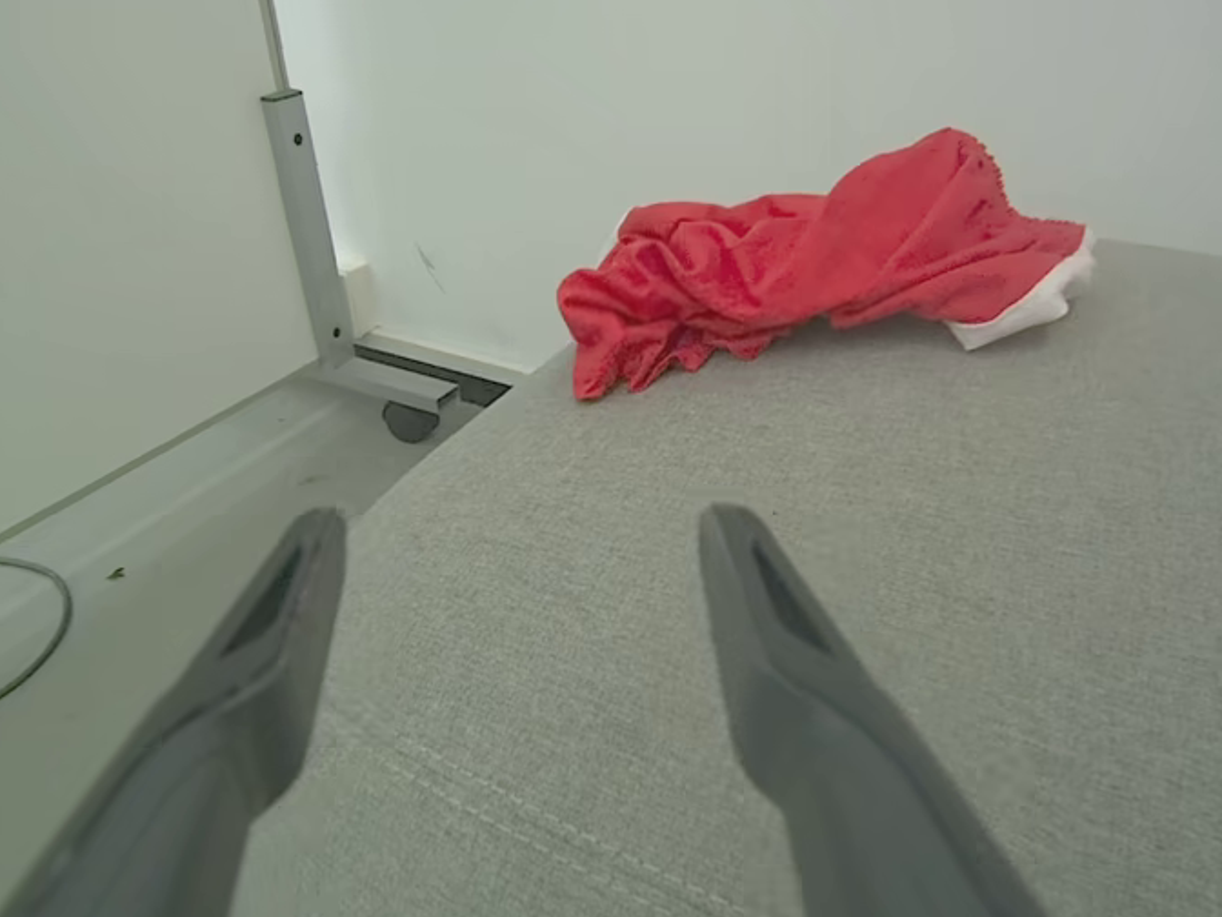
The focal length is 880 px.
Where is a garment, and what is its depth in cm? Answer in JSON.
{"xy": [911, 241], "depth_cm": 37.7}
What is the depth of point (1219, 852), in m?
0.203
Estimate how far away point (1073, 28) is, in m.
0.596
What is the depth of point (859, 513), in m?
0.308
